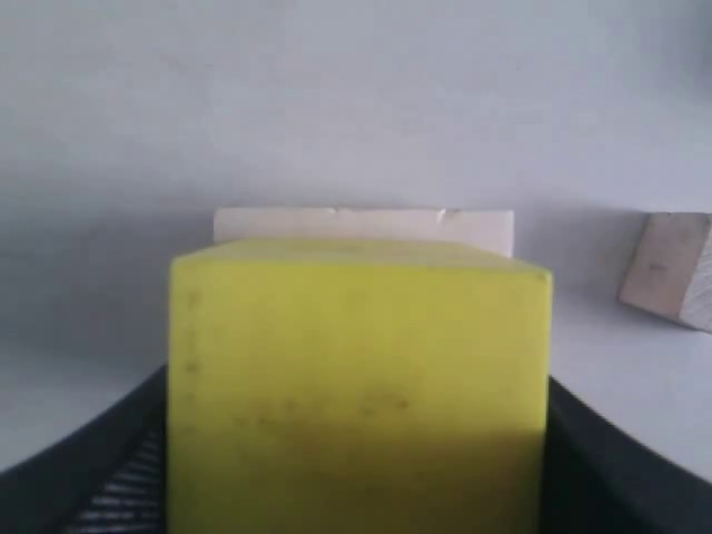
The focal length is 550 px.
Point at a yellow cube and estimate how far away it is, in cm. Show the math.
Position in the image: (357, 383)
Edge pixels: (169, 386), (546, 386)
Span in pixels = 546 - 169 = 377 px
Real span ≈ 5.6 cm
Depth = focal length * real span / span in pixels = 550 * 5.6 / 377 = 8.2 cm
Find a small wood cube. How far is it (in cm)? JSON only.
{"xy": [669, 280], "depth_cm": 19.6}
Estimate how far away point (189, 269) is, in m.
0.079
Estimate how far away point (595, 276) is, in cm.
22.3
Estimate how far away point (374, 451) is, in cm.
8.0
